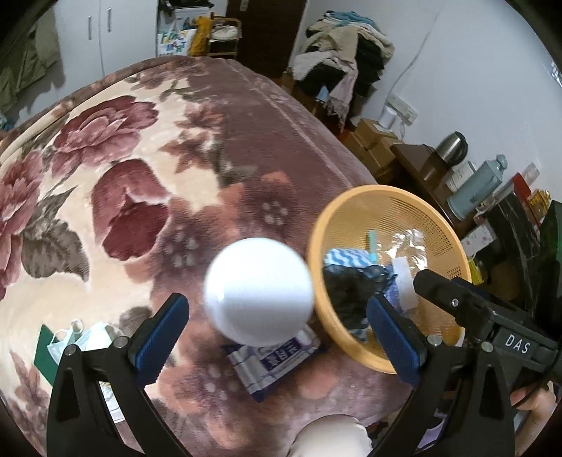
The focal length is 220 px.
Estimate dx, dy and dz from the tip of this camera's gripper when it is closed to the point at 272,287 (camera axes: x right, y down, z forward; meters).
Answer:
(-0.007, 0.010, 0.051)

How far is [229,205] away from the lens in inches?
14.20

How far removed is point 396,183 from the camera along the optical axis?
103.3 cm

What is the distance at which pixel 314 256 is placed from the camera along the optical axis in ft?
0.819

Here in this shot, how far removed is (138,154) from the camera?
15.54 inches

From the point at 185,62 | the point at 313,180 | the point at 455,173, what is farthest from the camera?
the point at 455,173

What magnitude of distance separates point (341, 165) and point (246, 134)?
23.5 centimetres

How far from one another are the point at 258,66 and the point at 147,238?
2187 mm

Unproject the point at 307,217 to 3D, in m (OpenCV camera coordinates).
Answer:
(0.048, -0.031, 0.383)

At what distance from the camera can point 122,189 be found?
0.342 m

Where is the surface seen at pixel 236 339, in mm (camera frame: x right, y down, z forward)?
(-37, 87, 164)

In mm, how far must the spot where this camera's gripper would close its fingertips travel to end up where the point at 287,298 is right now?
57

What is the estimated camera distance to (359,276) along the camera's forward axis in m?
0.261

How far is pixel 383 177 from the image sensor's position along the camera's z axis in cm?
102.9

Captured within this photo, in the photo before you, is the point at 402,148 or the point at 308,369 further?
the point at 402,148

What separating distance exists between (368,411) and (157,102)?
3.025 feet

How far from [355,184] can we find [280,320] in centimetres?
36.8

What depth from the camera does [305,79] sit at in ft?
3.858

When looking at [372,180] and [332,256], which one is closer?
[332,256]

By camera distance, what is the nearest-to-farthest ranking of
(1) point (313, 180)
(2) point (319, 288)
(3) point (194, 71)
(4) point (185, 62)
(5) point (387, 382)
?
1. (2) point (319, 288)
2. (5) point (387, 382)
3. (1) point (313, 180)
4. (3) point (194, 71)
5. (4) point (185, 62)

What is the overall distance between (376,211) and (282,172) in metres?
0.199

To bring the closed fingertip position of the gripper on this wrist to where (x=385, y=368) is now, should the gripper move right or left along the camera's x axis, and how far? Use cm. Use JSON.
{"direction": "right", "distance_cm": 11.7}

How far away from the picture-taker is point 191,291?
0.282m

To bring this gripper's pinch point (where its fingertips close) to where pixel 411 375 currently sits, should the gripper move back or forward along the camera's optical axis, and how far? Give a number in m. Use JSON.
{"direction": "back", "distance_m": 0.075}

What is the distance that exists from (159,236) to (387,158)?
1325 millimetres

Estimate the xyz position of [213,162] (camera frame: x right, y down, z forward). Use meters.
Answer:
(-0.138, -0.147, 0.410)

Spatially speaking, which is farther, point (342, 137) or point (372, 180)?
point (342, 137)
